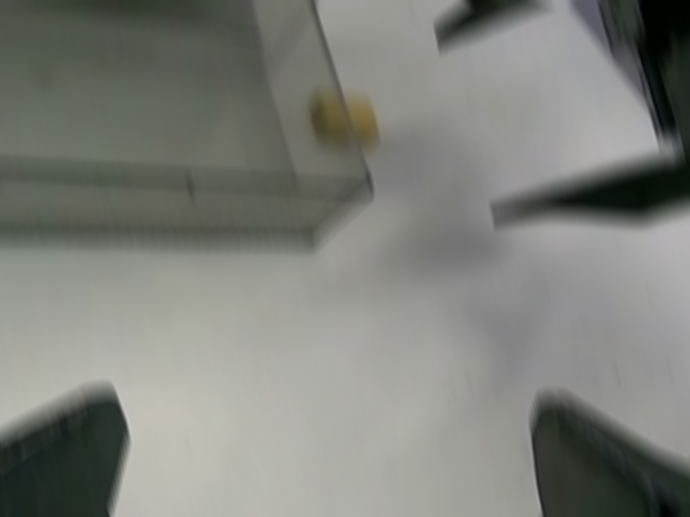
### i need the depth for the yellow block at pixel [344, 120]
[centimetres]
35.5

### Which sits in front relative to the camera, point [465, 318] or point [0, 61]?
point [0, 61]

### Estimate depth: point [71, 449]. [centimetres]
12.4

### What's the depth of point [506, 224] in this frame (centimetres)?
45.5

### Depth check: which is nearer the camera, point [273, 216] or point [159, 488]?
point [159, 488]

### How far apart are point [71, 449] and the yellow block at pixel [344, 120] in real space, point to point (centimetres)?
25.4

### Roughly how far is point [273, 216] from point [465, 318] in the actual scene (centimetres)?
12.4

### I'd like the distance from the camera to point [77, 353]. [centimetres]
28.6

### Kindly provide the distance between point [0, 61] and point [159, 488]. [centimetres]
19.6

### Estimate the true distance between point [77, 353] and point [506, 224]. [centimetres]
26.7

